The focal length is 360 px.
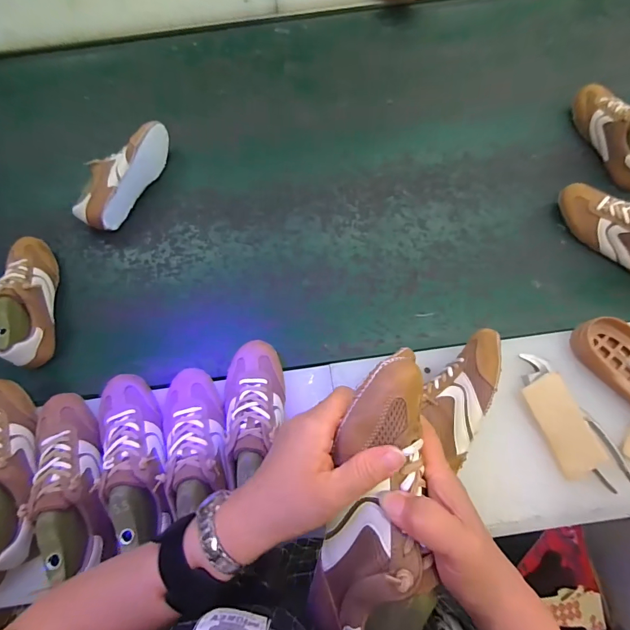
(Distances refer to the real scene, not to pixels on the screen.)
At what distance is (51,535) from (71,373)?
26.1cm

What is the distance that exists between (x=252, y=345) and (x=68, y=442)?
0.265 metres

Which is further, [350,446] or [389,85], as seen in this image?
[389,85]

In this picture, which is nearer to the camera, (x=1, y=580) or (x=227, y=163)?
(x=1, y=580)

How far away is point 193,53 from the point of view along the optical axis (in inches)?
33.79

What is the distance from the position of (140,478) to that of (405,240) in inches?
21.63

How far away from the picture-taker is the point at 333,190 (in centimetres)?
70.3

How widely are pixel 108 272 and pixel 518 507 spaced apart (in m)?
0.734

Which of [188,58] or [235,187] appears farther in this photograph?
[188,58]

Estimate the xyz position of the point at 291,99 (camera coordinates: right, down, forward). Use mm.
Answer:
(-52, -477, 797)

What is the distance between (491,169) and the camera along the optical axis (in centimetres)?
71.8

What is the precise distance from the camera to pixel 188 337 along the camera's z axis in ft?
1.970

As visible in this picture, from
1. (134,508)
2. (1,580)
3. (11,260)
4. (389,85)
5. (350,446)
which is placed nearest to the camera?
(350,446)

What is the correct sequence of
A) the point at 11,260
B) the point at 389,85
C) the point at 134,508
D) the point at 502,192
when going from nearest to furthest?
the point at 134,508 → the point at 11,260 → the point at 502,192 → the point at 389,85

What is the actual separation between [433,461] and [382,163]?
0.603 metres

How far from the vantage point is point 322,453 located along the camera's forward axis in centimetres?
25.2

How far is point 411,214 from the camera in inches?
26.92

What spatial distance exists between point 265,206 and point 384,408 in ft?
1.795

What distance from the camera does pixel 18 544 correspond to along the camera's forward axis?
423 mm

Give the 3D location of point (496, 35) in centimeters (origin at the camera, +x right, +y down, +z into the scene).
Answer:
(43.2, -66.5, 86.1)

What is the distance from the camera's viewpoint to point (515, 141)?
742mm

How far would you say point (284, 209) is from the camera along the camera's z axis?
0.700 metres

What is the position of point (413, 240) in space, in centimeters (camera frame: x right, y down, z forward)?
(18.0, -13.6, 66.4)
